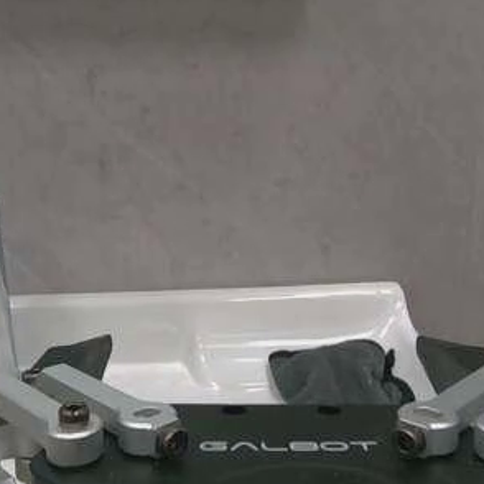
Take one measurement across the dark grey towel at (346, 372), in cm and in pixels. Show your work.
Physical size ≈ 10.6 cm
Opposite edges: (272, 372), (390, 372)
Size in pixels = 390 - 272 = 118 px
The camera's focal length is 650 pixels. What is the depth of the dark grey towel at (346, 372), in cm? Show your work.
Distance from the camera = focal length × physical size / size in pixels = 650 × 10.6 / 118 = 58.4 cm
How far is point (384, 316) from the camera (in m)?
0.655
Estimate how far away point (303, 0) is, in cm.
60.8
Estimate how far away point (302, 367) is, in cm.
57.7
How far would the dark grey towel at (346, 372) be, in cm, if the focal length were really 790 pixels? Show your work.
Distance from the camera = focal length × physical size / size in pixels = 790 × 10.6 / 118 = 71.0 cm
